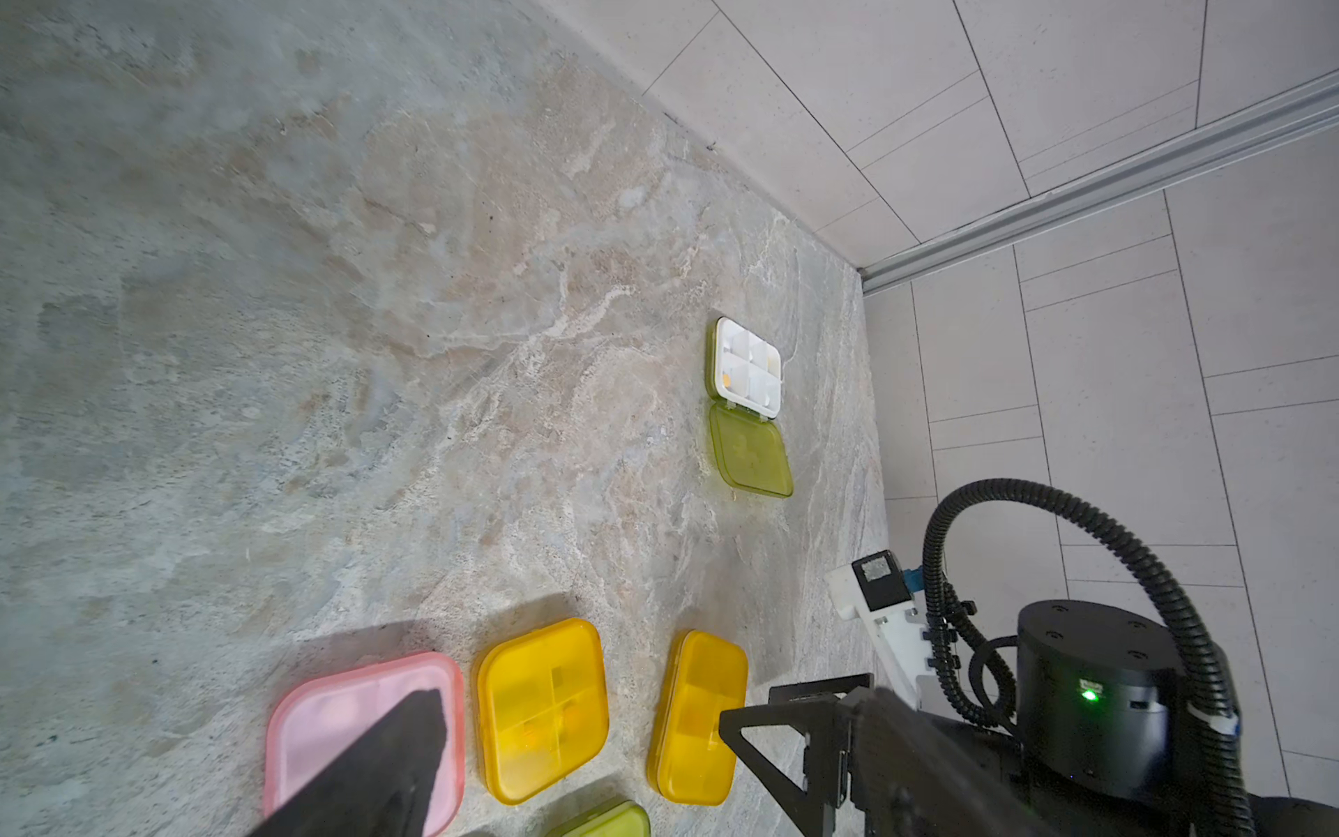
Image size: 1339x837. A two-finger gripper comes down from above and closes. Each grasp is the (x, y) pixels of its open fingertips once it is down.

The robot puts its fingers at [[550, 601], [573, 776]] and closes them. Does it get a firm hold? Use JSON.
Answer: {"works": true}

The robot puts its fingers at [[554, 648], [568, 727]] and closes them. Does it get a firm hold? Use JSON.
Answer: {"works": false, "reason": "too_narrow"}

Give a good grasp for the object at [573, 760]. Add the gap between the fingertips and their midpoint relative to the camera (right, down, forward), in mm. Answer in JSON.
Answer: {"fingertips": [[527, 610], [531, 804]], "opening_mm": 89, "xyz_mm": [-62, 129, 243]}

